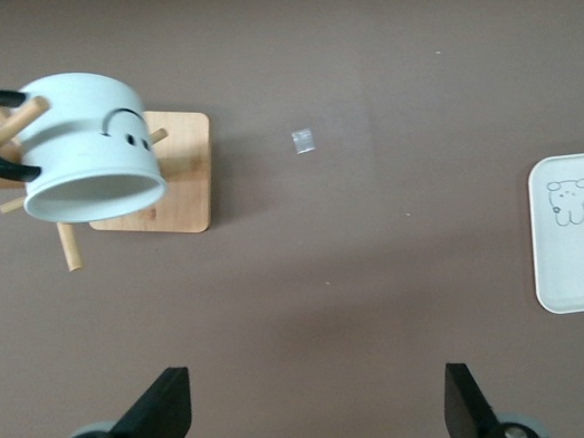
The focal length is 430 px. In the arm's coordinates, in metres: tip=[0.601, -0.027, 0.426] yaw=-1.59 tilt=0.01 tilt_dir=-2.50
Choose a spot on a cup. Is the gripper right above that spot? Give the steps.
Cup: at (87, 168)
Where the gripper would land: (337, 225)
Gap right in the picture ≈ -0.161 m
Gap up in the picture ≈ 0.082 m
Picture right, in the arm's axes = (cos(yaw), sin(yaw)) = (cos(-1.59), sin(-1.59)) = (-0.019, -1.000)
Picture up, in the arm's axes = (-sin(yaw), cos(yaw)) = (1.000, -0.019)
Move = gap right × picture right + gap up × picture up = -0.161 × (-0.019, -1.000) + 0.082 × (1.000, -0.019) = (0.085, 0.159) m
Goal = tip + move = (0.601, -0.027) + (0.085, 0.159) = (0.686, 0.132) m
Distance to move = √(0.085² + 0.159²) = 0.180 m
Lined up (within 0.02 m)? 0.180 ≥ 0.02, so no
